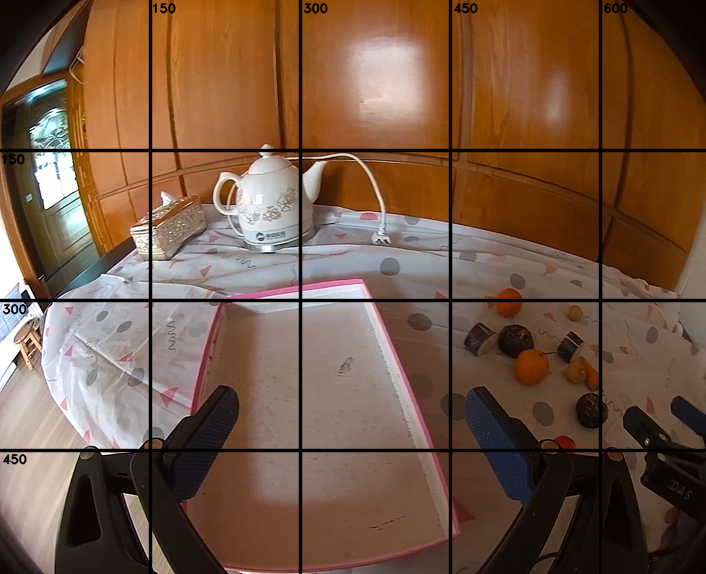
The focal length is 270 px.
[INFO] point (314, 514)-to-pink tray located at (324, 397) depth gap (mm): 85
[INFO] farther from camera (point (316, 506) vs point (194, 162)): point (194, 162)
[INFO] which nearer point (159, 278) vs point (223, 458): point (223, 458)
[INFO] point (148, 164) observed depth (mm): 624
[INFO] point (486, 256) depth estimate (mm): 406
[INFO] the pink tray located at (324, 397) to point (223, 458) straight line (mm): 109
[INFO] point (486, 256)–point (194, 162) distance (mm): 767
